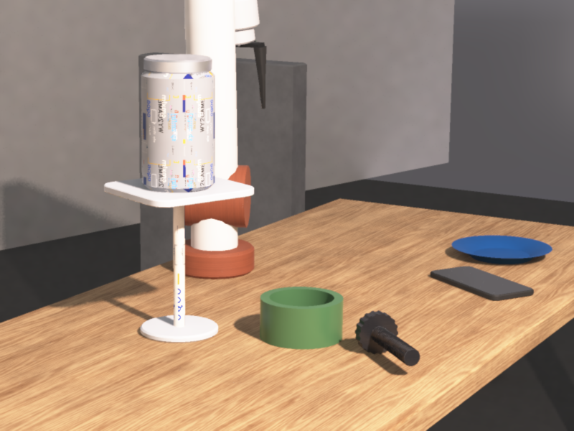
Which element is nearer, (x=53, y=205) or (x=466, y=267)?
(x=466, y=267)

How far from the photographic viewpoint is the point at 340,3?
21.846ft

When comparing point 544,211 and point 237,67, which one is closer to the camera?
point 237,67

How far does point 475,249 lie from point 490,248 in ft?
0.085

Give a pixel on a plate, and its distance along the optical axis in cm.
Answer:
(501, 248), 208.4 cm

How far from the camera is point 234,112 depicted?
1880 mm

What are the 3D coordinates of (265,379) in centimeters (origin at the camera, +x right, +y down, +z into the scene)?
(-2.3, 17.5, 149.9)

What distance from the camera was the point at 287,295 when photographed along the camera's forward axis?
5.499 ft

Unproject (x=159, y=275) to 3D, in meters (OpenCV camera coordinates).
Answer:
(-0.174, 0.082, 1.924)

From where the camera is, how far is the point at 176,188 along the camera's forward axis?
1.579 metres

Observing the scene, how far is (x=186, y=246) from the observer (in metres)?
1.940

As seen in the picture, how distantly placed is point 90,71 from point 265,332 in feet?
13.553

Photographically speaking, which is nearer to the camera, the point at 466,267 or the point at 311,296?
the point at 311,296

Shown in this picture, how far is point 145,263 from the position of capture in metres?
3.421

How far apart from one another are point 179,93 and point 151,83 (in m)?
0.034

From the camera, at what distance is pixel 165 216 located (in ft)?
11.046

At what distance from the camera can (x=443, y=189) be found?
6.753 metres

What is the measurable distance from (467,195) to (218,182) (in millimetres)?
5053

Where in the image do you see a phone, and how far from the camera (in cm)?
[481,283], 187.1 cm
